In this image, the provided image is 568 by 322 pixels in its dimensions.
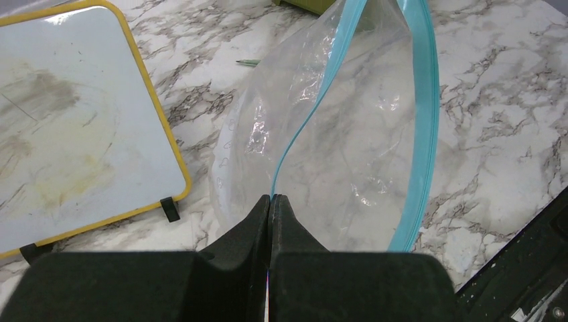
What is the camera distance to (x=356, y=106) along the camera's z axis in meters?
0.424

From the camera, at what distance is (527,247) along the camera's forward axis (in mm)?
350

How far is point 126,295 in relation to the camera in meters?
0.031

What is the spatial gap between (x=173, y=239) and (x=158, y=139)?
0.120 m

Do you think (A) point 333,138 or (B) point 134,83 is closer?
(B) point 134,83

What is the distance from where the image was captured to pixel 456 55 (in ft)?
1.537

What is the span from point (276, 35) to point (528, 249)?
1.512 ft

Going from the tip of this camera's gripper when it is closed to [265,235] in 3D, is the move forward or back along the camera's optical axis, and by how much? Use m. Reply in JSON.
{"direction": "back", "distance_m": 0.057}

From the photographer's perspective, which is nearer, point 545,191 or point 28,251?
point 28,251

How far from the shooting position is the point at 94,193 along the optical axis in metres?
0.311

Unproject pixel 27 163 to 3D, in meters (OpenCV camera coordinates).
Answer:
(-0.259, -0.001, 0.286)

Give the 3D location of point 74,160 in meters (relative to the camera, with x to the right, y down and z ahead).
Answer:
(-0.219, -0.004, 0.296)

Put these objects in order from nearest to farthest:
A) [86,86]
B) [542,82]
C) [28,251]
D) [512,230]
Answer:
[86,86] → [28,251] → [512,230] → [542,82]

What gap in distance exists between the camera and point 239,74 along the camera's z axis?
44.2 cm

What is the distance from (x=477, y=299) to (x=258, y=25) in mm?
495

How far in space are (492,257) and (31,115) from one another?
525 millimetres

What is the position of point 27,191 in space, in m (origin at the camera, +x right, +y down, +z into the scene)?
(-0.266, 0.027, 0.295)

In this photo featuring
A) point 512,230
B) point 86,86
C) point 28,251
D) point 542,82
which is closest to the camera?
point 86,86

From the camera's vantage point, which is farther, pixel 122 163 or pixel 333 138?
pixel 333 138

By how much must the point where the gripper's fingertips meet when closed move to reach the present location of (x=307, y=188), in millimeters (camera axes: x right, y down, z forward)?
(34, 12, 225)

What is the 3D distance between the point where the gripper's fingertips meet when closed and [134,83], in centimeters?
22.2

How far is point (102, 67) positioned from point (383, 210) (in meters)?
0.347

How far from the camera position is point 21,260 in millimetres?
329

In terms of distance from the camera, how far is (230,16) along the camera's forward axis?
49.1 cm

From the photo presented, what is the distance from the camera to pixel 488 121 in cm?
42.0

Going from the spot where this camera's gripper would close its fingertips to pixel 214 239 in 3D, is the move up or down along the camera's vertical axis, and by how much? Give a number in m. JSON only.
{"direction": "down", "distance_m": 0.071}

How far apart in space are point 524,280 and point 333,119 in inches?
11.89
